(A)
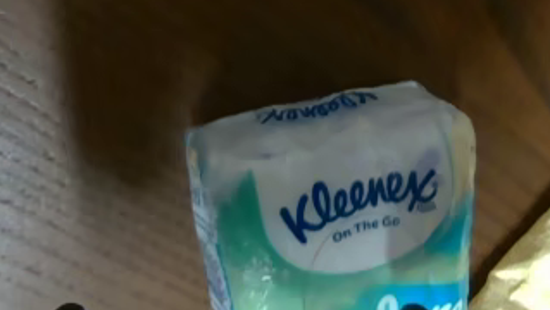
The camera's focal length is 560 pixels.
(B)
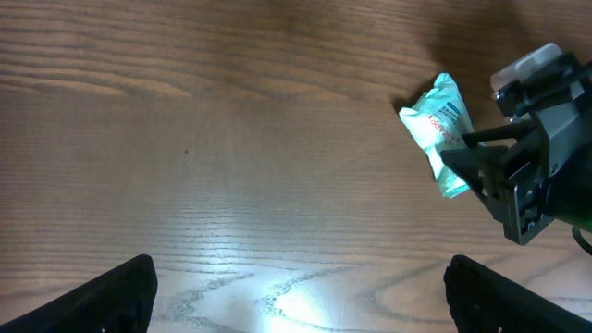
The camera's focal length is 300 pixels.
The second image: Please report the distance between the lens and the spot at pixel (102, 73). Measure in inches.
approximately 11.2 in
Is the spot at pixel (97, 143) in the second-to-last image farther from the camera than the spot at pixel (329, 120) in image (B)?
no
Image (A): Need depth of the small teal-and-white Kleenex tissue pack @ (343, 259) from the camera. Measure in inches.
approximately 4.0 in
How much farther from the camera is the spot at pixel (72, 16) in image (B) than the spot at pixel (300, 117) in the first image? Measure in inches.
7.0 in
